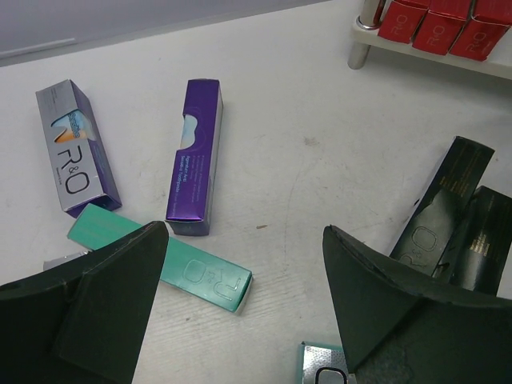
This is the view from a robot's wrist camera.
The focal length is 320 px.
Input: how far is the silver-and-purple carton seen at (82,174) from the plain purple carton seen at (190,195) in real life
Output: 13.0 cm or so.
